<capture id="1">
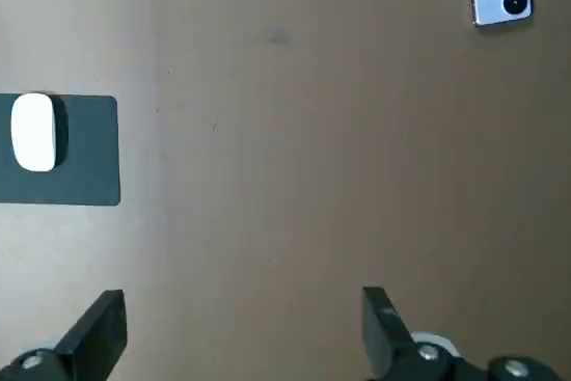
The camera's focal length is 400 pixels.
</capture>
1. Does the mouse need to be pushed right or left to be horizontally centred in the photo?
Right.
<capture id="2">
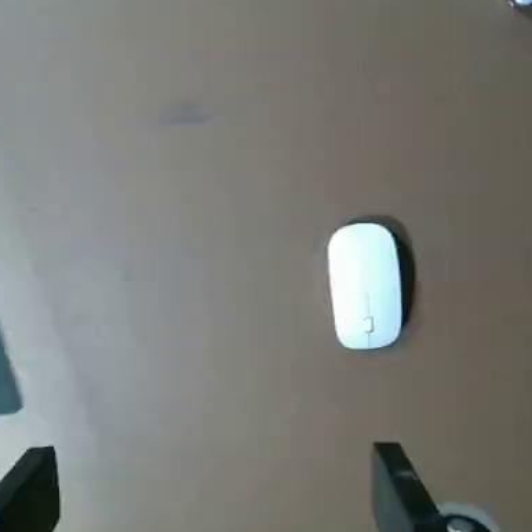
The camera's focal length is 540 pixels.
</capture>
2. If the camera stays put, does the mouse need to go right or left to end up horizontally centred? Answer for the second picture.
Left.
